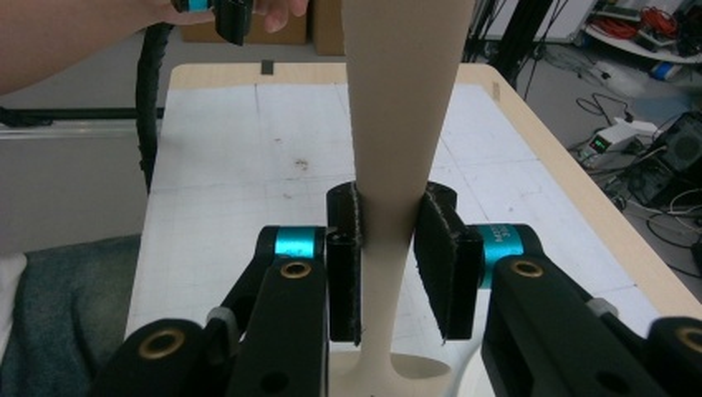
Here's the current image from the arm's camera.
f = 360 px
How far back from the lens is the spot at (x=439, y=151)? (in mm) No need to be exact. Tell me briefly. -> Approximately 502 mm.
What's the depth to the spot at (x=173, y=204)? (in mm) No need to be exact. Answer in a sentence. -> Its depth is about 383 mm.
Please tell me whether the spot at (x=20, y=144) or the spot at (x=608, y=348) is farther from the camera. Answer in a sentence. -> The spot at (x=20, y=144) is more distant.
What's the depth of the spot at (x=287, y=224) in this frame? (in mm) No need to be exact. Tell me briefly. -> 386 mm.
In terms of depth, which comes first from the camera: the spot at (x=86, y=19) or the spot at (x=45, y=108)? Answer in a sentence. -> The spot at (x=86, y=19) is nearer the lens.
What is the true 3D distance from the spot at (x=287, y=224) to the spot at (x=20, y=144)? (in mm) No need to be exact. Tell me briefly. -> Roughly 1404 mm.
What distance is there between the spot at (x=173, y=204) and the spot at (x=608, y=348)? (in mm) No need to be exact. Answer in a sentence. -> It's about 403 mm.
